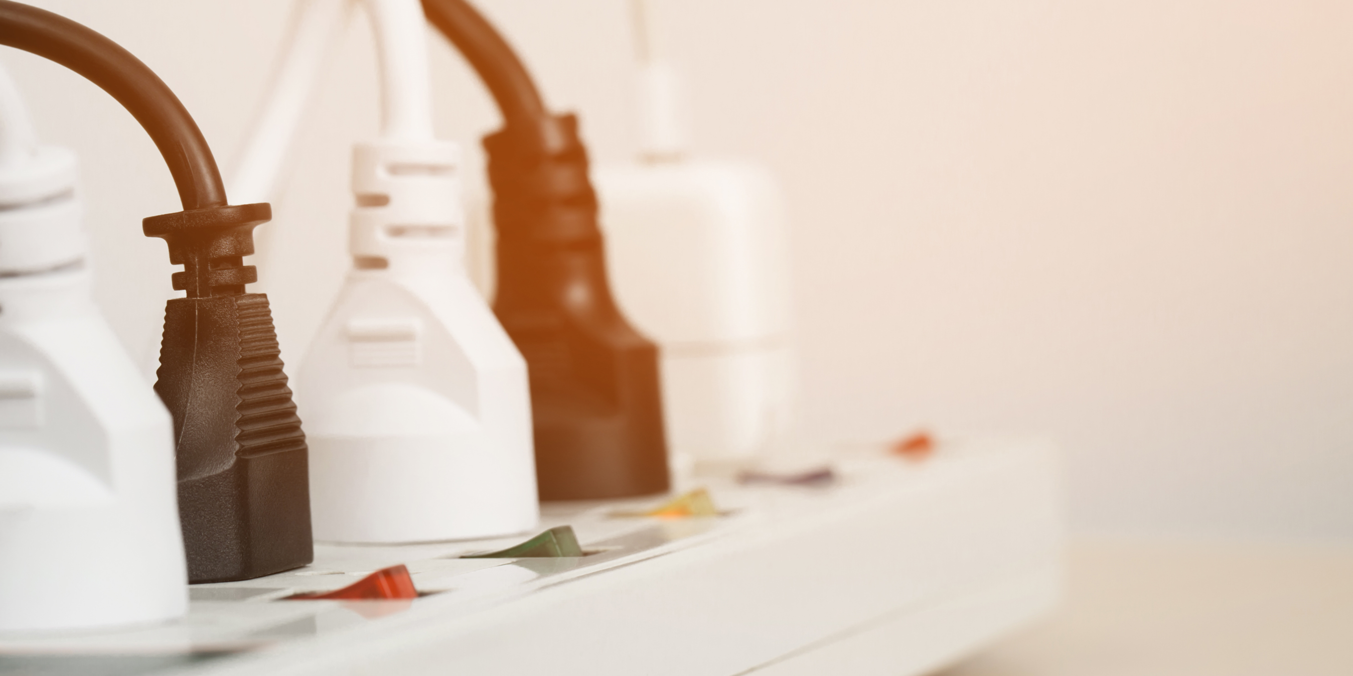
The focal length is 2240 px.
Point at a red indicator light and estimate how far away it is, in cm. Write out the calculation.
Position in the image: (371, 587)
Opposite edges: (287, 598), (413, 580)
Size in the image = sqrt((413 - 287)^2 + (598 - 580)^2) = 127 px
Actual size ≈ 1.6 cm
Depth = focal length * actual size / size in the image = 2240 * 1.6 / 127 = 28.2 cm
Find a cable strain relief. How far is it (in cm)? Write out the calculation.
Position in the image: (541, 183)
Opposite edges: (523, 125), (562, 242)
Size in the image = sqrt((562 - 523)^2 + (242 - 125)^2) = 123 px
Actual size ≈ 2.0 cm
Depth = focal length * actual size / size in the image = 2240 * 2.0 / 123 = 36.4 cm
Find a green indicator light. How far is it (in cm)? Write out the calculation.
Position in the image: (540, 546)
Opposite edges: (460, 557), (576, 540)
Size in the image = sqrt((576 - 460)^2 + (557 - 540)^2) = 117 px
Actual size ≈ 1.6 cm
Depth = focal length * actual size / size in the image = 2240 * 1.6 / 117 = 30.6 cm
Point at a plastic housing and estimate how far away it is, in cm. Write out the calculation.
Position in the image: (414, 373)
Opposite edges: (395, 141), (425, 538)
Size in the image = sqrt((425 - 395)^2 + (538 - 141)^2) = 398 px
Actual size ≈ 5.7 cm
Depth = focal length * actual size / size in the image = 2240 * 5.7 / 398 = 32.1 cm
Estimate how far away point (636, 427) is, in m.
0.361
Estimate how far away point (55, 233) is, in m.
0.268
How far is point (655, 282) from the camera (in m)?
0.410
